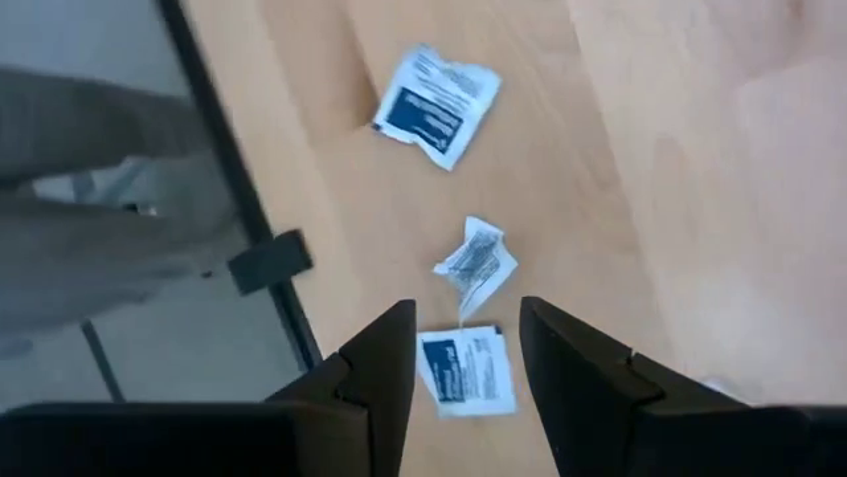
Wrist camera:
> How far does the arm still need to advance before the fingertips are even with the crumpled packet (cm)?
Approx. 9.4 centimeters
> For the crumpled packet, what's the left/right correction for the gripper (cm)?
1.4 centimeters to the right
